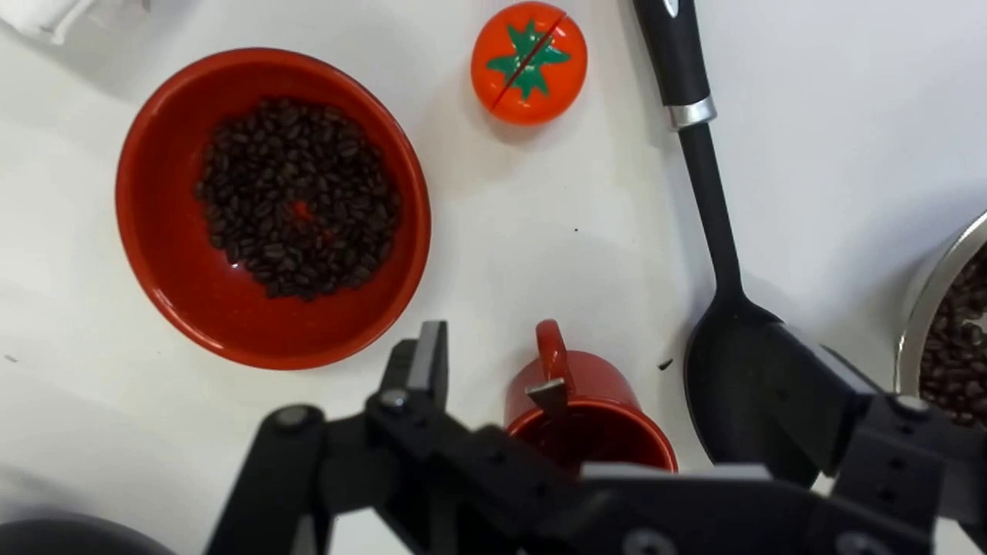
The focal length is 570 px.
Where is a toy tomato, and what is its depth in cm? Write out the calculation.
Location: (529, 51)
Edge pixels: (475, 45), (583, 81)
Size in pixels = sqrt((583 - 475)^2 + (81 - 45)^2) = 114 px
Physical size ≈ 5.6 cm
Depth = focal length * physical size / size in pixels = 570 * 5.6 / 114 = 28.0 cm
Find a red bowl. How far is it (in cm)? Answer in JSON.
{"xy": [282, 334], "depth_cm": 32.2}
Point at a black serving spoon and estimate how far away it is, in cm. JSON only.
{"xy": [742, 434], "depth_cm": 31.2}
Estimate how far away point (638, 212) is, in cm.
32.6
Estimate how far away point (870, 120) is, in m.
0.31
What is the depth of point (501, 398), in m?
0.36
